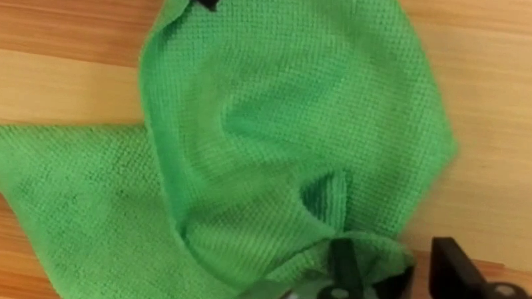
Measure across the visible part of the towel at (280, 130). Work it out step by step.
Actual span ≈ 17.0 cm
Edges: (23, 229), (431, 73)
Apparent span = √((431 - 23)² + (229 - 73)²) = 437 px
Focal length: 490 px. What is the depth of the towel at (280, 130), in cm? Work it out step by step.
Depth = focal length × actual span / apparent span = 490 × 17.0 / 437 = 19.1 cm
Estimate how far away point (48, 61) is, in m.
0.19
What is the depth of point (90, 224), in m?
0.20
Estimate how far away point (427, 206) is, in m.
0.19
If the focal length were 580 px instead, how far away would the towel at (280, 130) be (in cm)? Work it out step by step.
Depth = focal length × actual span / apparent span = 580 × 17.0 / 437 = 22.6 cm
